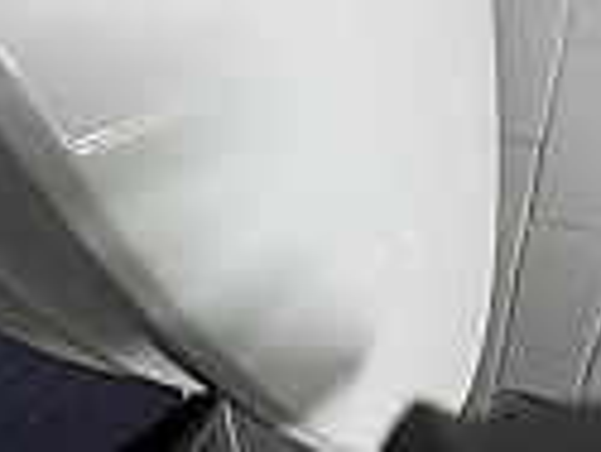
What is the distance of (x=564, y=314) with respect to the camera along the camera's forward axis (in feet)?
1.478

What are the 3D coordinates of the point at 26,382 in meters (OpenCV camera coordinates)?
(-0.405, 0.231, 0.604)

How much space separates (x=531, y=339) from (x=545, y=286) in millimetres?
71

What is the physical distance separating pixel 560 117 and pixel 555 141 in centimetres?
2.1

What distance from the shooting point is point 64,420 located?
670 millimetres

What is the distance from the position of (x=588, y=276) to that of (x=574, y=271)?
0.014 meters

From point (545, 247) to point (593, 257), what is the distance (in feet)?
0.136

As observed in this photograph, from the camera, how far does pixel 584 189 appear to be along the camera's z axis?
1.339ft

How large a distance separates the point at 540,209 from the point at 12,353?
26.78 inches

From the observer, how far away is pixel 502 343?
0.493m

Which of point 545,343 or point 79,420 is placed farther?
point 79,420

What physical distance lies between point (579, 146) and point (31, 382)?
746 mm

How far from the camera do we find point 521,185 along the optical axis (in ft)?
1.345

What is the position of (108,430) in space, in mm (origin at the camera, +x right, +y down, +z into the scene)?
(-352, 375, 756)

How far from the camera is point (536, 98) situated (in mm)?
395

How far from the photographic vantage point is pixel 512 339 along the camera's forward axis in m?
0.489

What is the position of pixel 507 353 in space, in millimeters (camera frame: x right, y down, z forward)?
(235, 145, 501)

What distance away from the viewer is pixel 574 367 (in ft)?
1.558

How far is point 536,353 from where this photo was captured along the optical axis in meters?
0.483
